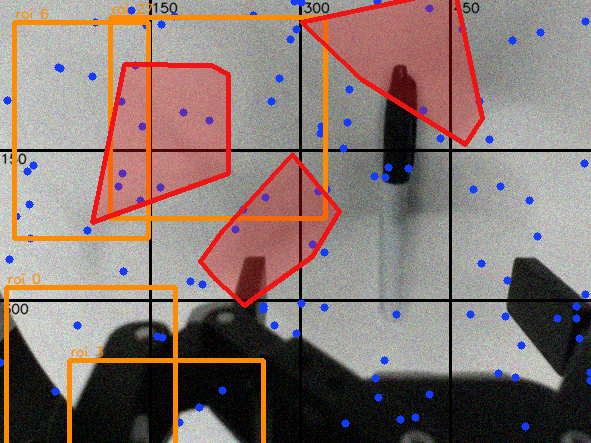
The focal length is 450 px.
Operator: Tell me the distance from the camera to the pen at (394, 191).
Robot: roughly 0.231m
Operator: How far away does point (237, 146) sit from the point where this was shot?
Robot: roughly 0.237m
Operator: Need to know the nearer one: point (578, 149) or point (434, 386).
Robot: point (434, 386)
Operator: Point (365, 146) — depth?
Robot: roughly 0.230m
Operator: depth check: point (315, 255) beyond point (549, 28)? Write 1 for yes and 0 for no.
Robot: 1
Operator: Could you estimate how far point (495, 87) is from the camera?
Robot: roughly 0.212m
